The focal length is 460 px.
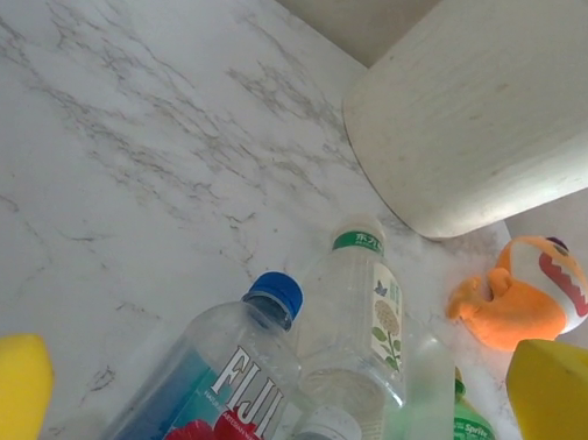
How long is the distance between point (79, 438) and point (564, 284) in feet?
1.676

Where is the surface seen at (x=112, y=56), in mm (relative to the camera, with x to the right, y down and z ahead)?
(-123, -110, 301)

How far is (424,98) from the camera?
429 millimetres

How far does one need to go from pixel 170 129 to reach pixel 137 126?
0.026 m

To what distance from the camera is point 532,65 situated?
0.366 metres

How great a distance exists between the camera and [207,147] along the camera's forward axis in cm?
32.7

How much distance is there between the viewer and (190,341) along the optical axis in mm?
206

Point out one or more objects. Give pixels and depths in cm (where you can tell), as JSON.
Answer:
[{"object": "clear bottle", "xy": [360, 312]}, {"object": "Fiji bottle", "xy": [209, 413], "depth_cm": 17.8}]

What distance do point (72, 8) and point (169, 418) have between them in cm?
26.9

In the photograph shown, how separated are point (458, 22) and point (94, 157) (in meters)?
0.332

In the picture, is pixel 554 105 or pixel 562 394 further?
pixel 554 105

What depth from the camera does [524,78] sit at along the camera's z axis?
372 mm

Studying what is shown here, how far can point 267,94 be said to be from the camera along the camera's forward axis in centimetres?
41.6

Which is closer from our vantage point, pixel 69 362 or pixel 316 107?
pixel 69 362

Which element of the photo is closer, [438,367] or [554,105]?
[438,367]

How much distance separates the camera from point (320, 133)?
453 mm

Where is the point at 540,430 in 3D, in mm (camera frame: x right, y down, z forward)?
(47, 40, 88)

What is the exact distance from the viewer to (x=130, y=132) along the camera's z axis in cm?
28.3
